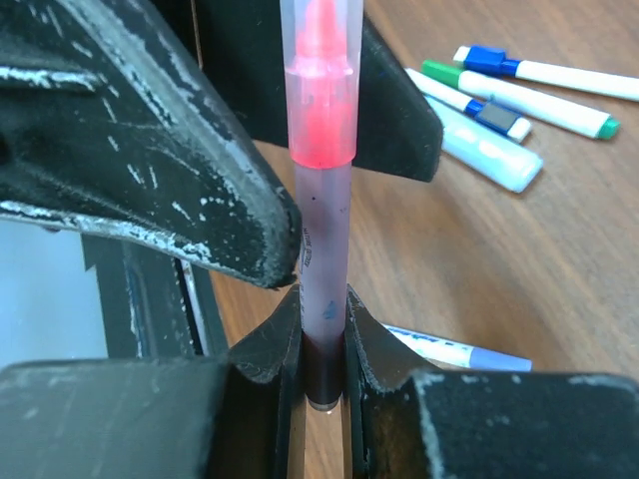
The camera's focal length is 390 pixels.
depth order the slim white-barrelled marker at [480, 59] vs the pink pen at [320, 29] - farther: The slim white-barrelled marker
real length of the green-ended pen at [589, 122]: 12.1 cm
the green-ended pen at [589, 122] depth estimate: 20.9 cm
